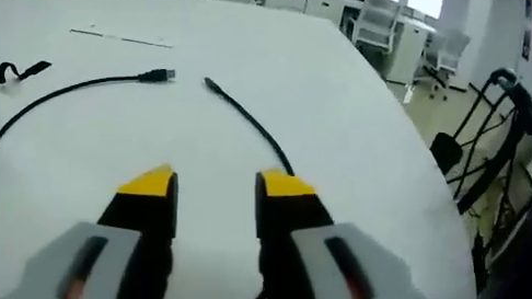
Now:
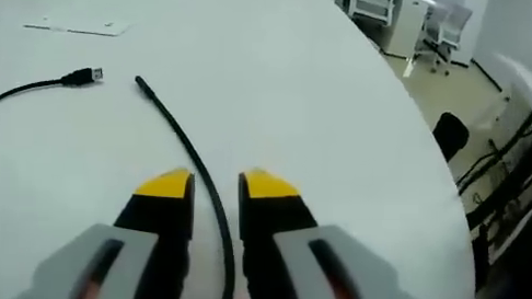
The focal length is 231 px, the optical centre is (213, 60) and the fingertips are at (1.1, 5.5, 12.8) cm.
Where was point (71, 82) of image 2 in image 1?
[148, 79]
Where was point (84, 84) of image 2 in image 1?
[158, 82]
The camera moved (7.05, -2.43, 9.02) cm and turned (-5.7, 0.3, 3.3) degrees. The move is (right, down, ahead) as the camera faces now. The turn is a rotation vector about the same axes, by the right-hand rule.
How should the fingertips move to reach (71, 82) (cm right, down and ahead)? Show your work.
In image 1: (148, 79)
Lens distortion: too large to triangulate
Depth ≈ 23.0 cm
Right of the camera ≈ -16.4 cm
Down from the camera ≈ 2.5 cm
From the fingertips = (right, down, depth) - fingertips = (-16.4, 2.5, 23.0) - (1.1, 5.5, 12.8) = (-17.5, -3.0, 10.2) cm
Between the fingers? no
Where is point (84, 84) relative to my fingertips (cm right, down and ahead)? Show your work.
In image 1: (158, 82)
Lens distortion: too large to triangulate
Depth ≈ 23.9 cm
Right of the camera ≈ -15.1 cm
Down from the camera ≈ 2.8 cm
From the fingertips = (right, down, depth) - fingertips = (-15.1, 2.8, 23.9) - (1.1, 5.5, 12.8) = (-16.2, -2.7, 11.1) cm
Between the fingers? no
